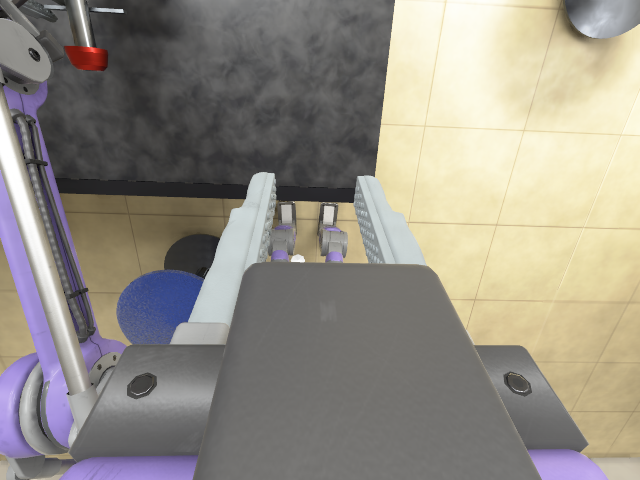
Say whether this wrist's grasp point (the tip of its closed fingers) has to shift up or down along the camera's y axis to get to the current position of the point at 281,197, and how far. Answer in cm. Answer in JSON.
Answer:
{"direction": "up", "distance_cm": 6.2}

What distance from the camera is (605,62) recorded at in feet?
4.353

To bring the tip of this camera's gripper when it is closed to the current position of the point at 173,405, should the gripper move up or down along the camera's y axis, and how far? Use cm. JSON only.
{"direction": "down", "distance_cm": 5.4}

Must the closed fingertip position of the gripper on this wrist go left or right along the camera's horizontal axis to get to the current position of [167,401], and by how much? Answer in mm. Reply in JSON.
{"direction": "left", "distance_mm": 23}

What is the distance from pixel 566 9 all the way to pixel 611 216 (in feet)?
3.312

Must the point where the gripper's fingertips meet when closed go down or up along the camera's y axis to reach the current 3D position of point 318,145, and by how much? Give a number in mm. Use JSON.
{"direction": "up", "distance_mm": 159}

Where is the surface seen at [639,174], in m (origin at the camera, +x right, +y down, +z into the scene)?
(1.518, -0.311, 1.529)

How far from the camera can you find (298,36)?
55.6cm

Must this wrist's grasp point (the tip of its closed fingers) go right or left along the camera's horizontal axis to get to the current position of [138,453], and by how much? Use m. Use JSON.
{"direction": "left", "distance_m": 0.024}

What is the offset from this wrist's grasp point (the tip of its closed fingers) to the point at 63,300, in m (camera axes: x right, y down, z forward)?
(-0.197, 0.073, 0.083)

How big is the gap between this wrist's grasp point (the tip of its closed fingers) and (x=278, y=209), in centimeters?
137.1

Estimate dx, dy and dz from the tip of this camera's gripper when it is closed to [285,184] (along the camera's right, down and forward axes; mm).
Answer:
(-69, -88, 496)

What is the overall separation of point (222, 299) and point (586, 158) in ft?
6.318

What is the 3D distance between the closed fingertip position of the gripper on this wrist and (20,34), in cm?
31.1

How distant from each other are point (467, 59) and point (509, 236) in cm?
87.2

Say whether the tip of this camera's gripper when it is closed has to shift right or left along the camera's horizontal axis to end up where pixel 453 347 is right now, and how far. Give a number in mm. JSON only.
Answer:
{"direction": "right", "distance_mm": 18}

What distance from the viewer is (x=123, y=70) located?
0.569 metres

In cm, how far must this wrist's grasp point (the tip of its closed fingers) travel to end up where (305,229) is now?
142.6

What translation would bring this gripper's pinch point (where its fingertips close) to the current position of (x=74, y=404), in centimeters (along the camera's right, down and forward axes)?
(-18.9, 15.4, 8.4)

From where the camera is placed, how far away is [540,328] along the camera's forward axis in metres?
1.897
